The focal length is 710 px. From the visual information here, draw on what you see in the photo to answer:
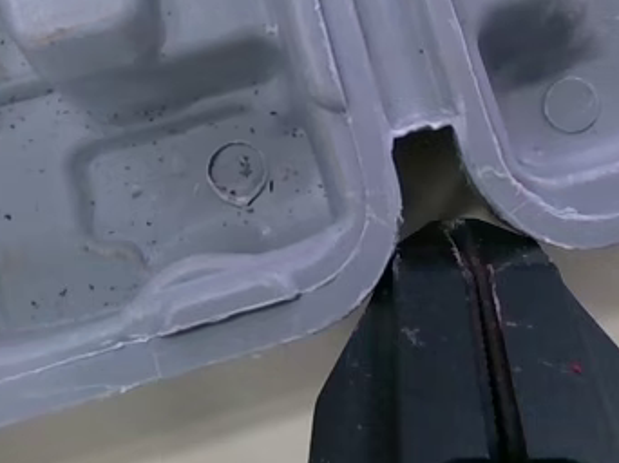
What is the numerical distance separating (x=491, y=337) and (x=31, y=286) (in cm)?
6.7

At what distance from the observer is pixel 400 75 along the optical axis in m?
0.08

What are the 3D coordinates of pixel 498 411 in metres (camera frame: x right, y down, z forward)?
(0.017, 0.016, 0.063)

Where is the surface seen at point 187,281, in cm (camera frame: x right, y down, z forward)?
(-1.4, 0.6, 8.6)

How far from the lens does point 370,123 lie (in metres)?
0.08

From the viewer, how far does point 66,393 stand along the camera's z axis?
0.08 meters

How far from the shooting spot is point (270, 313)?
82 millimetres

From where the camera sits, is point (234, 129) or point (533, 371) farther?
point (234, 129)

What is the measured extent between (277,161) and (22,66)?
0.04 metres

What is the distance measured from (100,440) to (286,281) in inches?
1.61

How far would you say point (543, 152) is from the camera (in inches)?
3.70

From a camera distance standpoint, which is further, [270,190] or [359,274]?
[270,190]

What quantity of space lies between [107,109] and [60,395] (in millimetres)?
41

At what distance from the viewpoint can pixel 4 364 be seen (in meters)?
0.09

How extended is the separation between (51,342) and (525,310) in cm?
5.4

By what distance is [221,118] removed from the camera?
4.11 inches

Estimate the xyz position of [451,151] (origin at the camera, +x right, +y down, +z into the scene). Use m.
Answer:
(0.019, -0.010, 0.091)

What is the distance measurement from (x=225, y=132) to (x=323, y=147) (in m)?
0.02

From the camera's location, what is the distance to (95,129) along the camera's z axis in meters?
0.10

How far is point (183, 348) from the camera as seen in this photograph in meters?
0.08

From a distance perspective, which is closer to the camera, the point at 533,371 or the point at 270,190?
the point at 533,371
